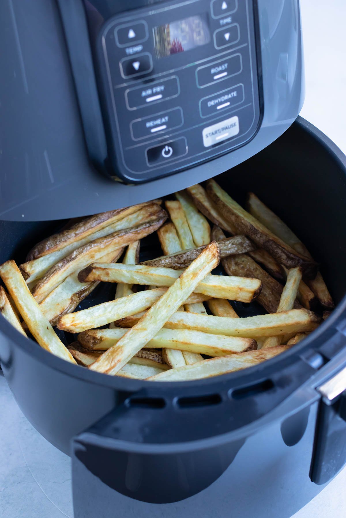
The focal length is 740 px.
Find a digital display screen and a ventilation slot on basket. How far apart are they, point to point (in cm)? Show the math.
Digital display screen: at (181, 36), depth ≈ 35.9 cm
Ventilation slot on basket: at (198, 401), depth ≈ 35.2 cm
Gap in the image plane ≈ 17.6 cm
Depth gap = 35.9 - 35.2 = 0.7 cm
Distance = sqrt(gap in the image plane^2 + depth gap^2) = sqrt(17.6^2 + 0.7^2) = 17.6 cm
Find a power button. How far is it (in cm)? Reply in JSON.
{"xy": [166, 151], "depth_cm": 38.7}
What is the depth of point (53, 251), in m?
0.527
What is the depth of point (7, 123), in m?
0.368
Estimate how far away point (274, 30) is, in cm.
39.0
